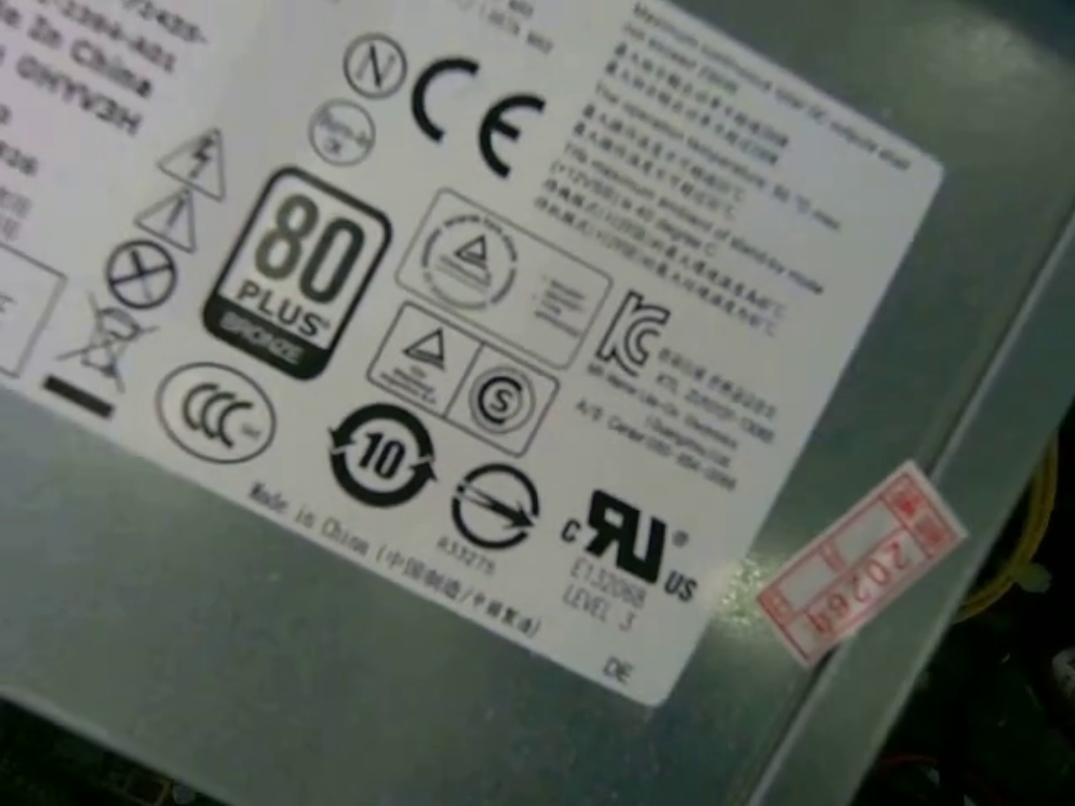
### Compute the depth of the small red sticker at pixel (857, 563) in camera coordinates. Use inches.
1.8 in.

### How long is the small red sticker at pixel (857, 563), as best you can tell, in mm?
It comes to about 15 mm.

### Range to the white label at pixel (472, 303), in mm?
I'd say 44 mm.

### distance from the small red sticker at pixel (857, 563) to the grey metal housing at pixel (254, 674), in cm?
Around 4.2 cm.

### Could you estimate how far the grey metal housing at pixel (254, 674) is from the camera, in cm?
The grey metal housing at pixel (254, 674) sits about 4.4 cm away.

